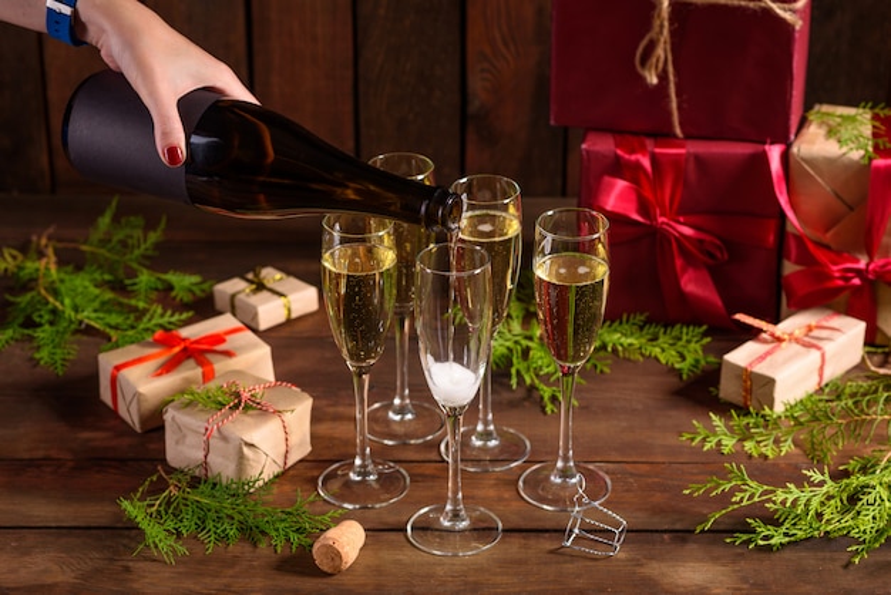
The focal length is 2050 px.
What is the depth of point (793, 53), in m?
1.689
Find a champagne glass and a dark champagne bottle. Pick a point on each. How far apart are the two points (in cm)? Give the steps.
Champagne glass: at (454, 383), depth ≈ 140.3 cm
Dark champagne bottle: at (236, 160), depth ≈ 147.8 cm
Gap in the image plane ≈ 22.3 cm
Depth gap = 147.8 - 140.3 = 7.5 cm
Straight-line distance = √(gap in the image plane² + depth gap²) = √(22.3² + 7.5²) = 23.5 cm
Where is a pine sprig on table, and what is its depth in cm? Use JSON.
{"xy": [612, 342], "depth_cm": 173.0}
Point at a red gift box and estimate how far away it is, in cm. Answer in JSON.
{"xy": [688, 225], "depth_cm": 175.6}
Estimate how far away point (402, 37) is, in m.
2.056
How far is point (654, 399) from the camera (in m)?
1.644
